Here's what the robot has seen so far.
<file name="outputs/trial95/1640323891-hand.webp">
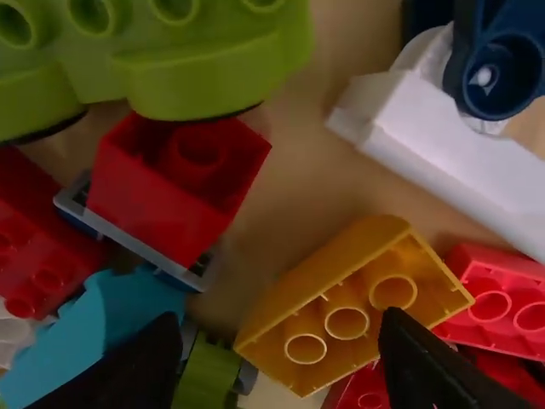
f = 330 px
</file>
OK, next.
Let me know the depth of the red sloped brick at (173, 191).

Approximately 74 millimetres

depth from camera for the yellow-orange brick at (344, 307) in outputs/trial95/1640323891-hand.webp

Approximately 93 millimetres

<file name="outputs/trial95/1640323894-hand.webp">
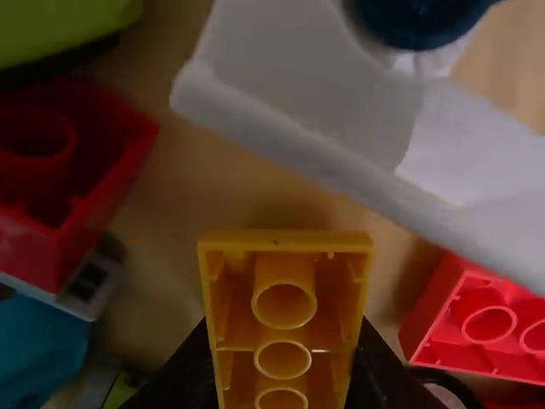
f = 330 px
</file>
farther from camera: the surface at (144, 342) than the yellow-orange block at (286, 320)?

Yep

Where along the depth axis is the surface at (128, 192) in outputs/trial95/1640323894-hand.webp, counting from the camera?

Approximately 81 millimetres

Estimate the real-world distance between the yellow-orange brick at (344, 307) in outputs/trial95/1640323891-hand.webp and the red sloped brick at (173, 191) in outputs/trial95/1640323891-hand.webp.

Approximately 55 millimetres

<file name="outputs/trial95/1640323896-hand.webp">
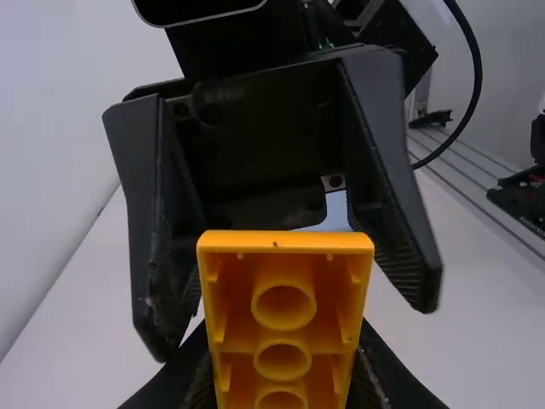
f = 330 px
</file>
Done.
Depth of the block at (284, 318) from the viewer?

Approximately 70 millimetres

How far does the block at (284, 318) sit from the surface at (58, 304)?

Approximately 510 millimetres

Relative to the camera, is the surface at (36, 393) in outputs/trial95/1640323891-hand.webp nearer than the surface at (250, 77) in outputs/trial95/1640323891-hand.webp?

Nope

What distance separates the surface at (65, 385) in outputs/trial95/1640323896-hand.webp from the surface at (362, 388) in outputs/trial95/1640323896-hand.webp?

Approximately 405 millimetres

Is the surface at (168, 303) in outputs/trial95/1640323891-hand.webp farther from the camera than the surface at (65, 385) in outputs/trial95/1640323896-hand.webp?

Nope

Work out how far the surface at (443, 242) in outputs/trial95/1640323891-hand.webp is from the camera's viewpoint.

Approximately 111 millimetres

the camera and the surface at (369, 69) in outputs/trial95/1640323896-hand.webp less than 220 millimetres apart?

Yep

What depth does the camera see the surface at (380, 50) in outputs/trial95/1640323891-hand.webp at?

Approximately 86 millimetres

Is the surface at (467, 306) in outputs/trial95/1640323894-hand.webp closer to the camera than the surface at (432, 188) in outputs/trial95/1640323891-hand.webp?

Nope

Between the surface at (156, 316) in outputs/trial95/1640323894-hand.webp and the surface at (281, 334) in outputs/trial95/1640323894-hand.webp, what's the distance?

Approximately 49 millimetres

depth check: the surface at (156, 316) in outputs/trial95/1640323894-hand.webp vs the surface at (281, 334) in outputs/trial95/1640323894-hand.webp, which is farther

The surface at (156, 316) in outputs/trial95/1640323894-hand.webp

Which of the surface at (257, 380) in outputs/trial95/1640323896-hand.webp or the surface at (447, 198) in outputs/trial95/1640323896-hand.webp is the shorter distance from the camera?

The surface at (257, 380) in outputs/trial95/1640323896-hand.webp

